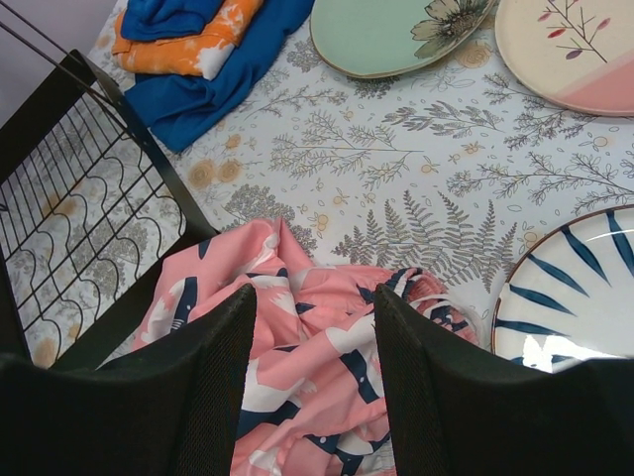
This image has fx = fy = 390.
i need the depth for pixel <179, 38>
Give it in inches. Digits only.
18.4

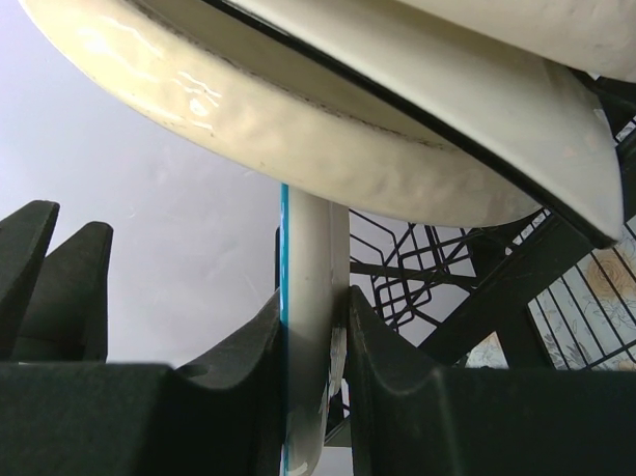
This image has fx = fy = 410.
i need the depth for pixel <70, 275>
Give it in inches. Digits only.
8.3

